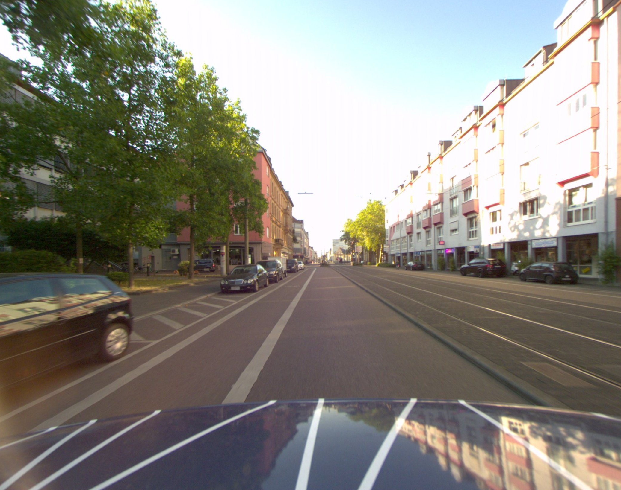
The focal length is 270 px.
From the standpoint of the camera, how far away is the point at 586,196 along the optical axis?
1733 centimetres

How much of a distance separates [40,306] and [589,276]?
26.2 metres

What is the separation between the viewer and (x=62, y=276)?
41.7 feet

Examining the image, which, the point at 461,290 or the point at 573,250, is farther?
the point at 573,250

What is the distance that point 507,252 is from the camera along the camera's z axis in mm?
24029

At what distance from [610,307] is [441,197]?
1285 inches

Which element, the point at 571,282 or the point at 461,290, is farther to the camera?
the point at 571,282

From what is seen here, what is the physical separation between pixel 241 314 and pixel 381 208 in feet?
241

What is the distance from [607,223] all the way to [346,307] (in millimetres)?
18100

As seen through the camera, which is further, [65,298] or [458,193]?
[458,193]

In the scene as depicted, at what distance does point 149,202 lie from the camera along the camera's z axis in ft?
41.3

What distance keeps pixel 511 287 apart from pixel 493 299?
5.95m

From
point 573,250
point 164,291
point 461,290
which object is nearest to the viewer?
point 461,290

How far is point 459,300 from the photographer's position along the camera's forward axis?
8891mm

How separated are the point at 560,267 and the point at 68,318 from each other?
22601 millimetres

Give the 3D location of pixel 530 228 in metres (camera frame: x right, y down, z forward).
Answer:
(17.80, -1.30, 21.44)

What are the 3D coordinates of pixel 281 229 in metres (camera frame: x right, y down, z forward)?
(-5.58, -2.81, 53.19)

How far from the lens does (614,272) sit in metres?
15.0

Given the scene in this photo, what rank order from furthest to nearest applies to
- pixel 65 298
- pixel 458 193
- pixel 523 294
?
pixel 458 193 → pixel 523 294 → pixel 65 298

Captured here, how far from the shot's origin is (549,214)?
19.7 m

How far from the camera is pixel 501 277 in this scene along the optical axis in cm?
1991

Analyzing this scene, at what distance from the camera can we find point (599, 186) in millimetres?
16028

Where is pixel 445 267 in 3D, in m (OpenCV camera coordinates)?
(18.26, 3.11, 35.95)
